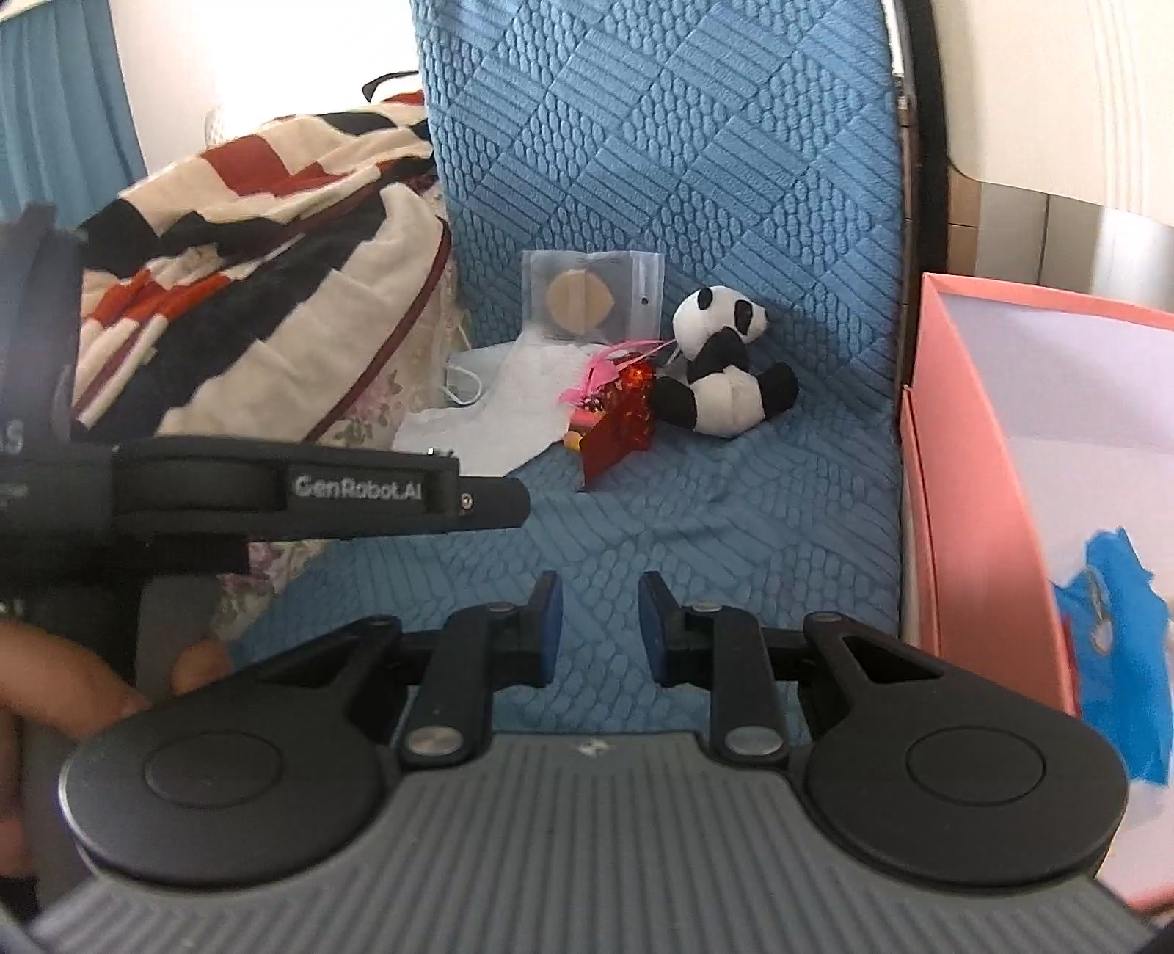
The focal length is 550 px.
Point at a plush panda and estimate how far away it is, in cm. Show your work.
Position in the image: (723, 398)
Edges: (711, 435), (752, 301)
Apparent size = √((752 - 711)² + (435 - 301)²) = 140 px
Physical size ≈ 9.7 cm
Distance from the camera = focal length × physical size / apparent size = 550 × 9.7 / 140 = 38.1 cm
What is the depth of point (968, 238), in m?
0.63
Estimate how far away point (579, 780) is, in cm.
4.9
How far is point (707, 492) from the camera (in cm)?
33.4
